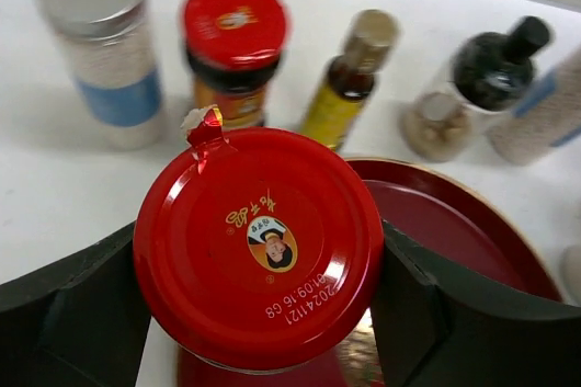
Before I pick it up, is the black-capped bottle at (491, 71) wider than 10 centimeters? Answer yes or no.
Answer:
no
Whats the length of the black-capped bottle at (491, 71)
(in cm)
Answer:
~14.3 centimeters
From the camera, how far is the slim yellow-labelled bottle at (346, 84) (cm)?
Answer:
~28.0 centimeters
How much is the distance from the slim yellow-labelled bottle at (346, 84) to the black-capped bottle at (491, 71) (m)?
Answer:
~0.108 meters
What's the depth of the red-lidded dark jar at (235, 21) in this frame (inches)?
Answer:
~10.0 inches
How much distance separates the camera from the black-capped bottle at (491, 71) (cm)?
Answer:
~29.9 centimeters
